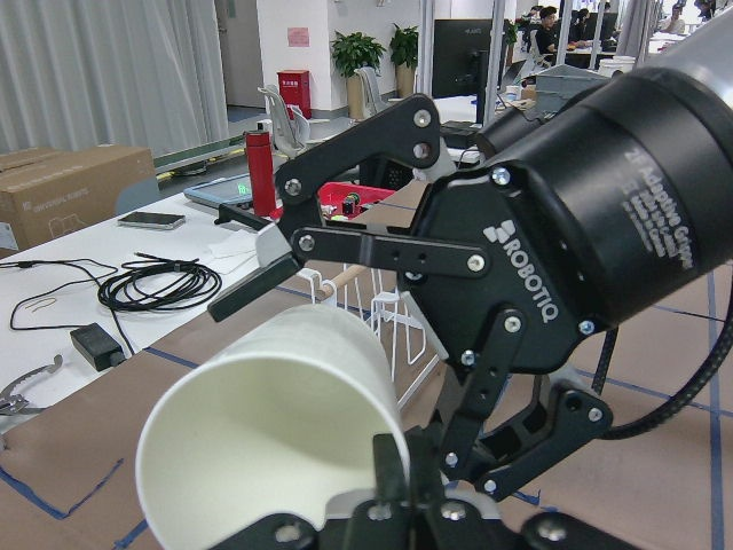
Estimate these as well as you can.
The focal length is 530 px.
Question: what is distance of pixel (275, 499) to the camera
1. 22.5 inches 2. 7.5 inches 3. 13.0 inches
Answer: 2

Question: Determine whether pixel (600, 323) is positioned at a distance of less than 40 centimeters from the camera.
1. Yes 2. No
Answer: 1

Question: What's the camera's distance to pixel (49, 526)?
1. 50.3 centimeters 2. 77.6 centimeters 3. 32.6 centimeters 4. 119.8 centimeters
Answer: 1

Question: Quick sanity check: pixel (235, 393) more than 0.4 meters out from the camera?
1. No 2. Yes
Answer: 1

